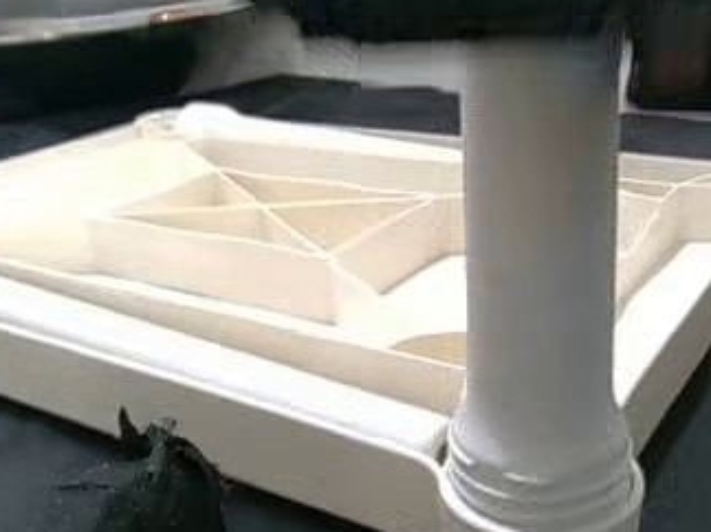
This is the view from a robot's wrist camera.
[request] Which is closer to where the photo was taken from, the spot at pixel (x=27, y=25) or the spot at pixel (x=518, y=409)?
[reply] the spot at pixel (x=518, y=409)
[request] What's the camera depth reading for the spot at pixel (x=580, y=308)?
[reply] about 199 mm
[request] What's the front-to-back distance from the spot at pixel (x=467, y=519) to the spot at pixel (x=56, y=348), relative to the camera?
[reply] about 135 mm
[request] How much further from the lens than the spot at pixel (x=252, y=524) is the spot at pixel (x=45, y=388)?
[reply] about 81 mm
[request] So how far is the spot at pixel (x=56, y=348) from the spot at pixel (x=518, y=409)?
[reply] about 216 mm
